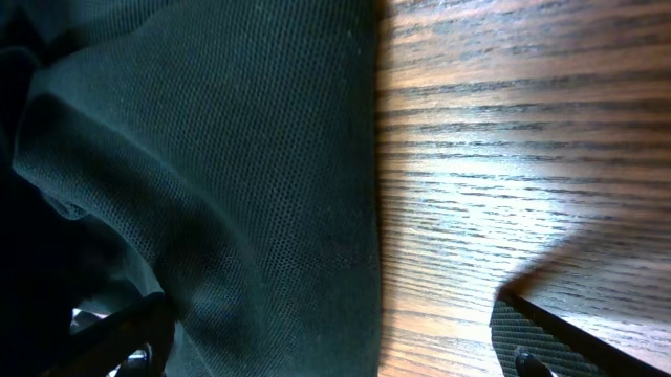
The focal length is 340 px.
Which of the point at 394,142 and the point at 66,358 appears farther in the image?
the point at 394,142

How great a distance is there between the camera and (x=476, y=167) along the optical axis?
7.7 centimetres

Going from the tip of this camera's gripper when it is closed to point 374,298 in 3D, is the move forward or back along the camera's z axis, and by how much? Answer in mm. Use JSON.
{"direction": "forward", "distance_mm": 20}

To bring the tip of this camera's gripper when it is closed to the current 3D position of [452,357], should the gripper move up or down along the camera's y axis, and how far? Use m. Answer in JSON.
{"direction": "down", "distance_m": 0.029}

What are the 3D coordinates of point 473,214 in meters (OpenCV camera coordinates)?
(0.035, 0.007, 0.084)

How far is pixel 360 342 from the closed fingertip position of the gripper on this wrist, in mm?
37

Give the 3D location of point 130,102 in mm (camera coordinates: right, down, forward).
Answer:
(-50, -21, 83)

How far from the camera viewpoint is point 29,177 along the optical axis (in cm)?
10.0

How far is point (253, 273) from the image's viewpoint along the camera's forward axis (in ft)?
0.324

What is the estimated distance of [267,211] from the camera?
87 mm

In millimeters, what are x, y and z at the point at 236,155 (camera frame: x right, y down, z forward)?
(-23, -8, 81)

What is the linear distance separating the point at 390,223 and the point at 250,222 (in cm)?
4.0

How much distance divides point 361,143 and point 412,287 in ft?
0.186

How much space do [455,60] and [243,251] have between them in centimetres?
7.2

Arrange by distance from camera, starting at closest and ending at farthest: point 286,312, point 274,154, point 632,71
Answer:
point 632,71
point 274,154
point 286,312

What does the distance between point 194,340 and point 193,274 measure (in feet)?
0.079

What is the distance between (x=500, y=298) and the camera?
0.091 m

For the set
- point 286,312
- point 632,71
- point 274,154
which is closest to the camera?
point 632,71

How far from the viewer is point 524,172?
7.2 cm

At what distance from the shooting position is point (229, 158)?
0.268 ft

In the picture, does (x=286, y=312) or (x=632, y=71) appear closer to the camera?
(x=632, y=71)

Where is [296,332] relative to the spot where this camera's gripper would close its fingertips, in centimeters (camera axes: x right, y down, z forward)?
(-1.2, 1.2, 1.5)

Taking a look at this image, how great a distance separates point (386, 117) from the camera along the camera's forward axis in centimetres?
8.0

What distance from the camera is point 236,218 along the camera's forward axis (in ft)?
0.295

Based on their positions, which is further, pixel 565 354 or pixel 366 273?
pixel 366 273

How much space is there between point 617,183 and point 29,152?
0.480 feet

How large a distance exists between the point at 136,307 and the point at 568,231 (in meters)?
0.101
